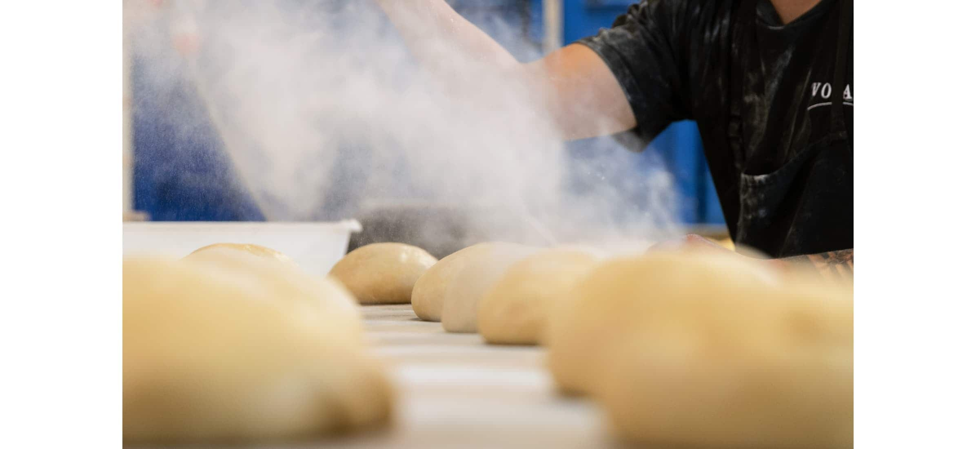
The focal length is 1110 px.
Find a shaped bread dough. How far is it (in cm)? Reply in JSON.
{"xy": [630, 303], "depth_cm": 91.7}
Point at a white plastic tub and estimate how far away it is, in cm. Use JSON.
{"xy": [270, 235], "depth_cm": 176.3}
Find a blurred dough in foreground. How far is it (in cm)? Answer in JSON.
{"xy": [243, 353], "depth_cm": 87.3}
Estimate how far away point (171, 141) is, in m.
1.444
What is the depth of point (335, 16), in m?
1.813
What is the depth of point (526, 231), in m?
2.164
